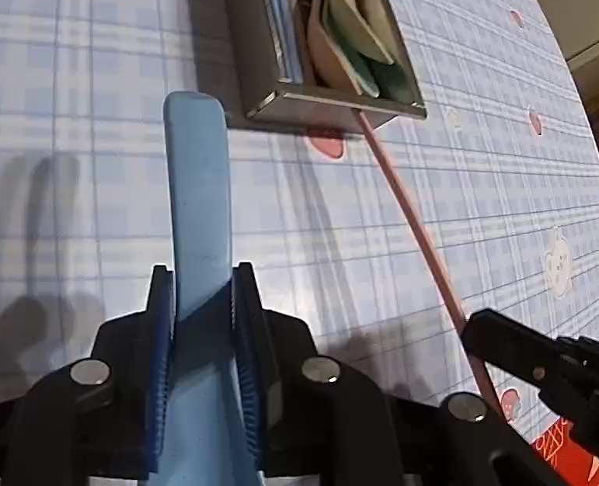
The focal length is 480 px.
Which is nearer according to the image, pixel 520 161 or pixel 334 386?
pixel 334 386

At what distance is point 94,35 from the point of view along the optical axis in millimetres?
187

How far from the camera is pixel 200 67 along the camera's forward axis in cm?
21.7

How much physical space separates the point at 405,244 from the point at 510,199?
14.7 cm

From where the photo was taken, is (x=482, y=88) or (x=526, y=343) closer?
(x=526, y=343)

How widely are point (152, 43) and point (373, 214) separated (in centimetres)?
14.7

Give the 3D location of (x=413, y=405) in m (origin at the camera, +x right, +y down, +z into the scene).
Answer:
(0.022, 0.030, 0.084)

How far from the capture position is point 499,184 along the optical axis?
1.178 ft

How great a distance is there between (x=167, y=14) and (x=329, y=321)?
17.2cm

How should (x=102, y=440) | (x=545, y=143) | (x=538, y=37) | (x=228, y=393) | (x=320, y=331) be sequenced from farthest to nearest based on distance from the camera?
(x=538, y=37), (x=545, y=143), (x=320, y=331), (x=228, y=393), (x=102, y=440)

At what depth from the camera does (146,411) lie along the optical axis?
0.075m

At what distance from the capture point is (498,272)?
1.081 feet

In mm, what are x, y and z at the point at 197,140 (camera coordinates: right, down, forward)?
(-27, -27, 124)

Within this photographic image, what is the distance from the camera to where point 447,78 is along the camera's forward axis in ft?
1.146

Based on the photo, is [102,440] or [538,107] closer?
[102,440]

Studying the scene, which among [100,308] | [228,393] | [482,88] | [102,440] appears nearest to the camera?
[102,440]

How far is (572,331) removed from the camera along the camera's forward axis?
0.397m

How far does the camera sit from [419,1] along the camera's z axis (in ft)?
1.185

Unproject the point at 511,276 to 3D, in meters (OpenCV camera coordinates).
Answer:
(0.162, 0.030, 0.340)

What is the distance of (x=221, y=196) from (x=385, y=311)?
0.156 m

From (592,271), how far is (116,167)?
487 mm

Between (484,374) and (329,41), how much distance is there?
7.14 inches

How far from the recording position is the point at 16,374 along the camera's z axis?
5.70 inches
